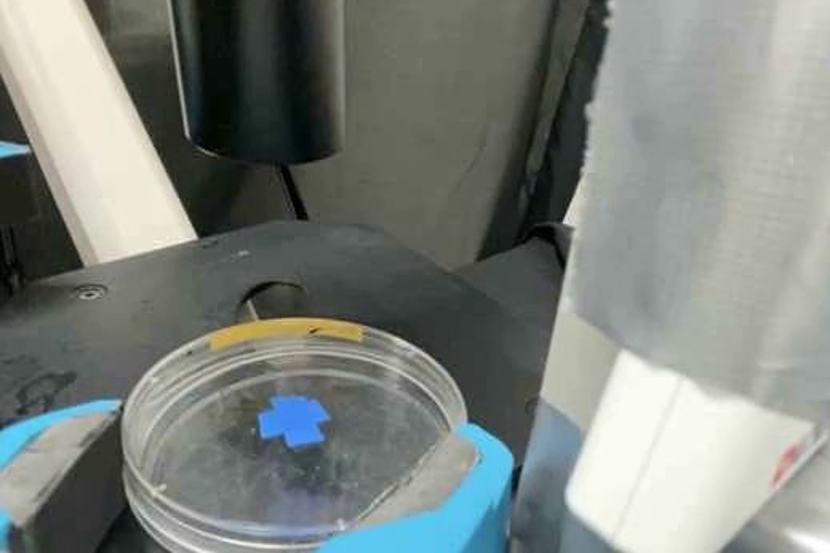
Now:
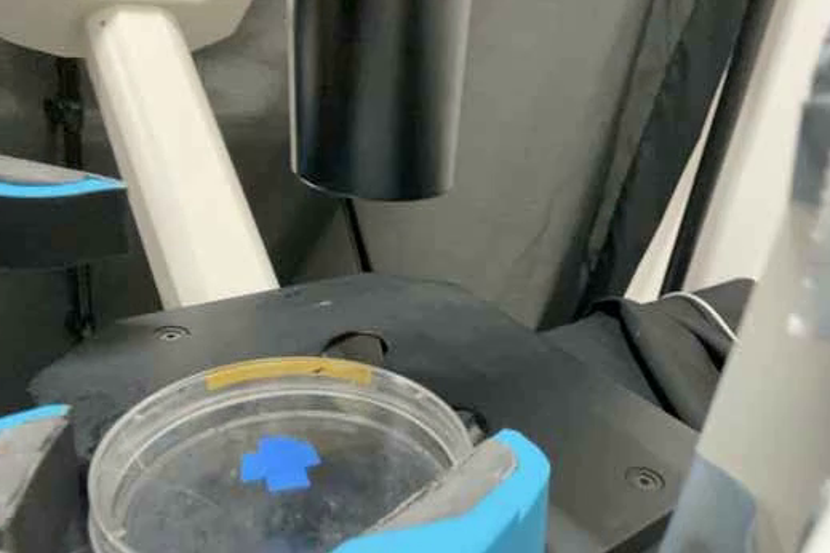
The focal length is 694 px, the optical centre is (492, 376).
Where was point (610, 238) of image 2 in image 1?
[547, 161]
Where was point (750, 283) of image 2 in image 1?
hidden
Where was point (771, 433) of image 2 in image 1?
[589, 381]
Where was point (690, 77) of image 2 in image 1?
out of view
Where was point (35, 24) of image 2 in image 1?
out of view
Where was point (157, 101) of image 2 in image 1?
[54, 53]
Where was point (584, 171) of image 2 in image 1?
[518, 92]
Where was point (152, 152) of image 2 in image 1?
[54, 107]
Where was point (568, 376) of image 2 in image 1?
[479, 316]
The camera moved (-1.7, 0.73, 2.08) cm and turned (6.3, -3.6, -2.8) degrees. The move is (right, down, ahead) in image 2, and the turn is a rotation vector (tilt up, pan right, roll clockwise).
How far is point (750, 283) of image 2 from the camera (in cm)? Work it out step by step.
Match in image 1: hidden, so can't triangulate
Depth ~ 94.5 cm
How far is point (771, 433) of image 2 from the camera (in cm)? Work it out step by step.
Match in image 1: (589, 381)
Lens distortion: small
With the camera's turn undone = (589, 381) rotated by (-6.3, 3.6, 2.8) degrees = (633, 464)
Disparity in x = 633 - 771 = -138 px
Pixels from centre = 633 - 492 = 141 px
Depth = (focal length * move right - pixels from centre * move ahead) / disparity = (694 * (-1.7) - 141 * 2.08) / (-138) = (-1179.8 - 293.28) / (-138) = -1473.08 / (-138) = 10.7 cm
